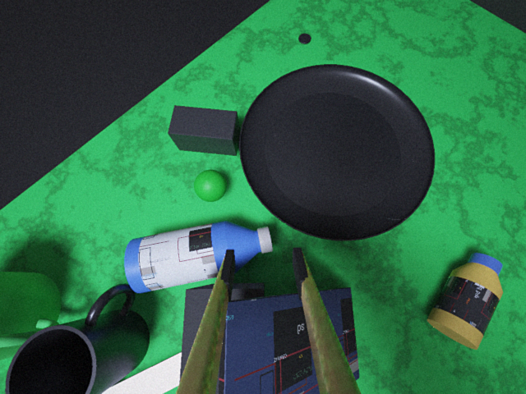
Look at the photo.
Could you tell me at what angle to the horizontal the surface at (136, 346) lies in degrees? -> 90 deg.
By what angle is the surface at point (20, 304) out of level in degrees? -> 89 deg.
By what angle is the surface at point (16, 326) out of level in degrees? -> 88 deg.
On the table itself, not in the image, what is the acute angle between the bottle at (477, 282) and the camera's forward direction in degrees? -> 38 deg.
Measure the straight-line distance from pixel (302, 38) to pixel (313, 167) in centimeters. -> 23 centimeters.
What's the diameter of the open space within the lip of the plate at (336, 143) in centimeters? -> 26 centimeters.
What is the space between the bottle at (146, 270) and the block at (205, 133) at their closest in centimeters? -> 10 centimeters.
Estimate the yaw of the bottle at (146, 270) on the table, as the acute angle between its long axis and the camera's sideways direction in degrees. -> 11 deg.
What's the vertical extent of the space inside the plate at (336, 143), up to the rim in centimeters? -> 2 centimeters.
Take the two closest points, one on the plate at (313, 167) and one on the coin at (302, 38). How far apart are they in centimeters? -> 7 centimeters.
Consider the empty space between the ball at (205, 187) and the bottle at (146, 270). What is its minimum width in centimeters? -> 3 centimeters.
